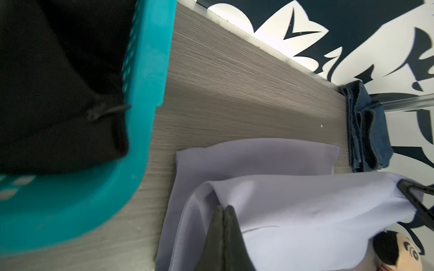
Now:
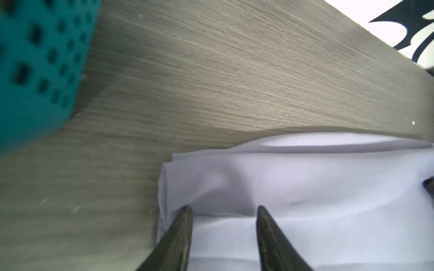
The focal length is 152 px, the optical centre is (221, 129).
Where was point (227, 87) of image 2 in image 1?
[189, 111]
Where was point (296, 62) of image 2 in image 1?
[235, 91]
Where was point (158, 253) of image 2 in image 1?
on the gripper
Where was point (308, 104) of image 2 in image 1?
[244, 118]
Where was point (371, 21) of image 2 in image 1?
[294, 56]
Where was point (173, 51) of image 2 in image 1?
hidden
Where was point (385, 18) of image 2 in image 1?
[303, 55]
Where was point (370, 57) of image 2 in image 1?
[290, 83]
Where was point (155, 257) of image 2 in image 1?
on the gripper
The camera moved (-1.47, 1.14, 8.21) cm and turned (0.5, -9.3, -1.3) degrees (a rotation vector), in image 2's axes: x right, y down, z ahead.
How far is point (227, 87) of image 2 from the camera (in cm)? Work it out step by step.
Same point in image 1: (189, 111)
Lens distortion: small
With the camera's turn undone = (189, 111) rotated by (-0.5, 9.3, 1.3) degrees = (215, 112)
Shift in y = 112 - 87 = 25 px
Pixels from centre = 112 - 129 = -17 px
Depth = (focal length · move down - pixels from centre · move ahead) / shift = (152 · 1.14 - (-17) · 8.21) / 25 = (173.28 - (-139.57)) / 25 = 312.85 / 25 = 12.5 cm
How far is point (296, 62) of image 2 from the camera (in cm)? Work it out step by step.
Same point in image 1: (235, 91)
Lens distortion: small, but non-square pixels can throw off triangulation
Depth by eye ≈ 16.3 cm
